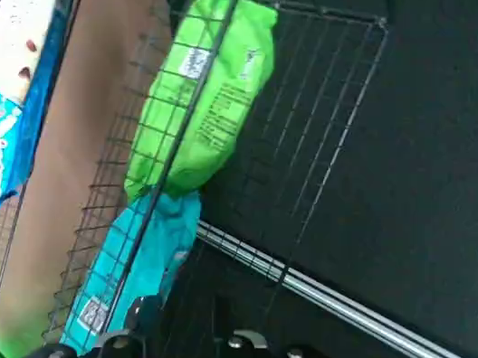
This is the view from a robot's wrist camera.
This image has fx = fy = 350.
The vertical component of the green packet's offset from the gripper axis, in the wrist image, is 4 in up.
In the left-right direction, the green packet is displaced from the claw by 1 in right.
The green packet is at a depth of 7 in.
